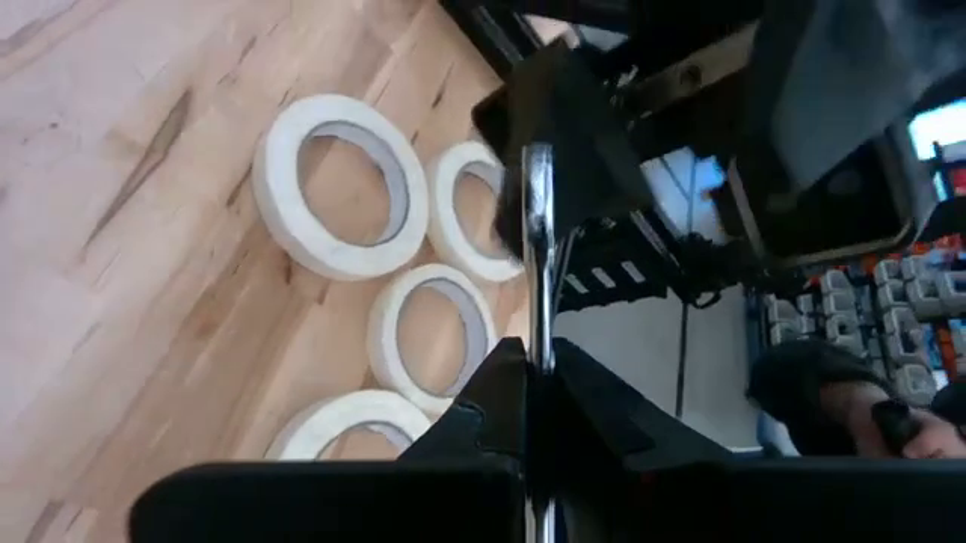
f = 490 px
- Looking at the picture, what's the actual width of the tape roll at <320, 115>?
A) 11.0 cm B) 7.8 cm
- A
